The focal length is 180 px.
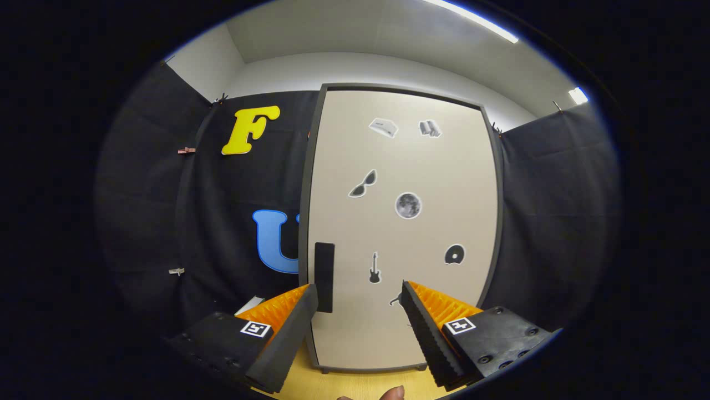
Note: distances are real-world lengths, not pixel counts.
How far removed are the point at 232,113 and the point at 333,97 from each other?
96.8 centimetres

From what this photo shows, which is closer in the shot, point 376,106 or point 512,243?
point 376,106

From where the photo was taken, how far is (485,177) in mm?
302

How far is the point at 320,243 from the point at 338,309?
0.518 ft

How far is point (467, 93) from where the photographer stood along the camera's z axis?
111.4 cm

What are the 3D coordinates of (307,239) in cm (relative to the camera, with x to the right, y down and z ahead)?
(-9.2, 6.5, 30.5)

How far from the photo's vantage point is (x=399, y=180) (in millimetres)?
305

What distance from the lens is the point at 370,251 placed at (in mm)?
301

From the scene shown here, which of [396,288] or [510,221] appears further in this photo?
[510,221]

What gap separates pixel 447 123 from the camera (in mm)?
309

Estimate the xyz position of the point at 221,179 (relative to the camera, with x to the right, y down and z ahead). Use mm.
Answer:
(-740, -169, 764)

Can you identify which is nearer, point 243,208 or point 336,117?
point 336,117

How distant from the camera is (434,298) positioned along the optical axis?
11.5 cm

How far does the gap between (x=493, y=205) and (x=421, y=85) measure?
1.386 m

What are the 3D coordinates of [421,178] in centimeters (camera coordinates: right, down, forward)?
(11.0, -5.8, 30.4)

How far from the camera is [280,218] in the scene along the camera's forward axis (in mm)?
763

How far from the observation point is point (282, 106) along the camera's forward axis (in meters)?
0.811

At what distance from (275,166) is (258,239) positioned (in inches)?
15.95

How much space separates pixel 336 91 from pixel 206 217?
94.4cm

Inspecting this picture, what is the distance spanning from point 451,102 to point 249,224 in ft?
3.099

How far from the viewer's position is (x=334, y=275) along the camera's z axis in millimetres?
301
